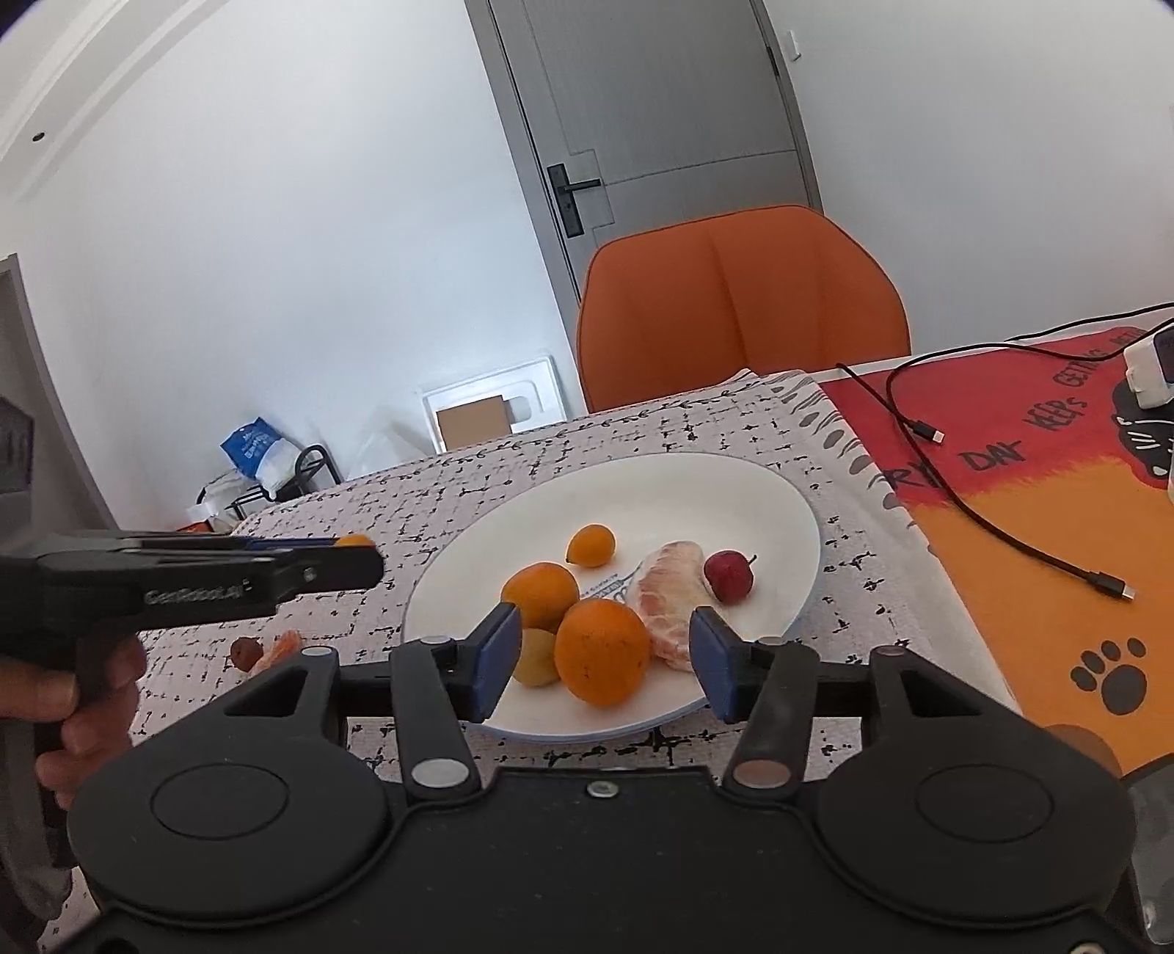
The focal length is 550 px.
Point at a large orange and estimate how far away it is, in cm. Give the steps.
Location: (601, 643)
Edge pixels: (556, 637), (647, 667)
Apparent span = √((647 − 556)² + (667 − 637)²) = 96 px
Real span ≈ 3.8 cm
Depth = focal length × real span ÷ apparent span = 550 × 3.8 ÷ 96 = 21.8 cm
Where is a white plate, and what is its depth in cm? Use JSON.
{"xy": [654, 501], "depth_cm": 32.7}
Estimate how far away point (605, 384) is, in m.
0.711
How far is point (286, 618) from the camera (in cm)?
34.7
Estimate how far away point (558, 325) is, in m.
1.702
